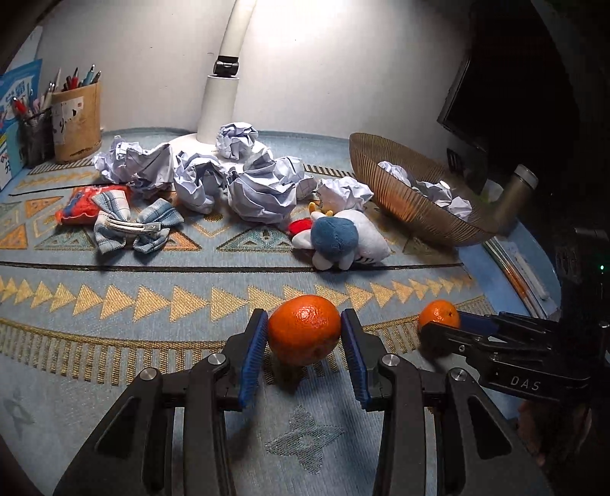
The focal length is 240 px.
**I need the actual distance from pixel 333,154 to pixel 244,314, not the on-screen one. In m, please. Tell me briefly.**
Around 0.364 metres, point to point.

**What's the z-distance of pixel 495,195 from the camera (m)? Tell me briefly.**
Looks like 0.443 metres.

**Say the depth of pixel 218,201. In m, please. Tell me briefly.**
I'd say 0.229 metres.

